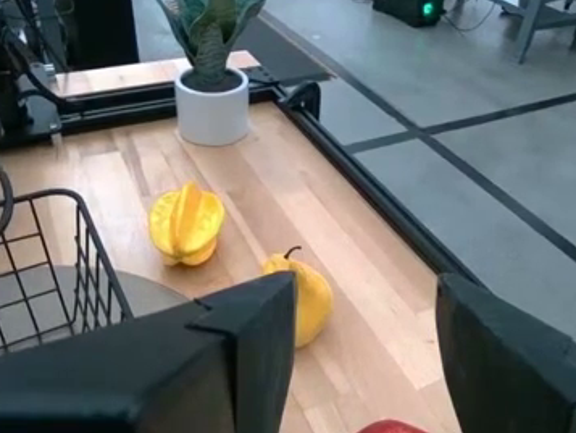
- What depth does the camera see the spot at (x=428, y=16) at, in m?
- 3.75 meters or so.
- Is the spot at (x=284, y=49) at less than 2 meters from the camera?
- no
- Depth of the spot at (x=176, y=370) from the viewer, in m?
- 0.05 meters, roughly.
- Is the spot at (x=386, y=157) in excess of 1 meter from the lens?
- yes
- What's the z-distance of the spot at (x=526, y=333) from the camera, in m?
- Roughly 0.07 meters from the viewpoint.
- Am I right that the spot at (x=425, y=159) is closer to the camera than the spot at (x=478, y=92), or not?
- yes
